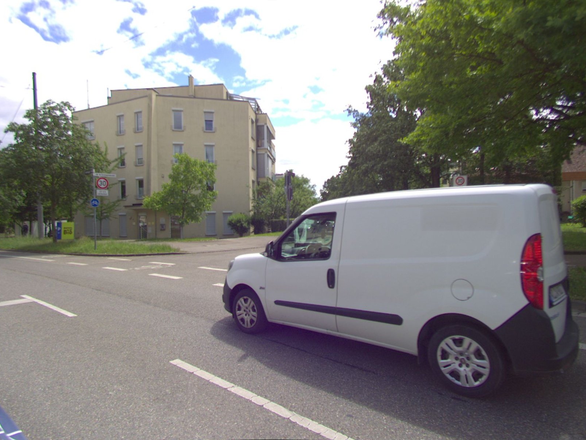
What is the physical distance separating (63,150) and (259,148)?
2076cm

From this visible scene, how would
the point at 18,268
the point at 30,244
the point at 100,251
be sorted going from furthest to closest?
the point at 30,244
the point at 100,251
the point at 18,268

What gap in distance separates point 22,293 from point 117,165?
22.0m

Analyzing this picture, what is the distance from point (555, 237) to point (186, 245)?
19318 mm

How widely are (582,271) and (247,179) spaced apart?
3152cm

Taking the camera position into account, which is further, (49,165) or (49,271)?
(49,165)

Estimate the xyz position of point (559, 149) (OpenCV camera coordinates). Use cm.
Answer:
(676, -175, 967)

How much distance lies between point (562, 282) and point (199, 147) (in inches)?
1248

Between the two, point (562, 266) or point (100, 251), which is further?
point (100, 251)

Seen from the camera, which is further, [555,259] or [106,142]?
[106,142]

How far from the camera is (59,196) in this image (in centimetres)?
1995

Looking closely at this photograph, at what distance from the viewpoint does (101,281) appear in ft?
31.7

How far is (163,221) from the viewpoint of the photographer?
3104 centimetres

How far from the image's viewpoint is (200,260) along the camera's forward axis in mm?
14136

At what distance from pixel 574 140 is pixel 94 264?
1608cm

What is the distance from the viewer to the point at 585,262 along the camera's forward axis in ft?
8.75

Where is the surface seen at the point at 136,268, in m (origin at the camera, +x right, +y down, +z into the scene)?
(-5.29, 1.59, 12.04)

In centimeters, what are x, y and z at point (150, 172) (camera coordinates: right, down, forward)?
(-1184, -385, 2965)

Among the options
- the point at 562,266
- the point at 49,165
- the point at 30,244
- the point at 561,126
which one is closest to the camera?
the point at 562,266

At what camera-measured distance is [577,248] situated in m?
2.71

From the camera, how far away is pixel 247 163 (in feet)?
109

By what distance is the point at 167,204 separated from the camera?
26809 mm

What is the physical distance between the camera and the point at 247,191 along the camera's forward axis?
33.3 metres
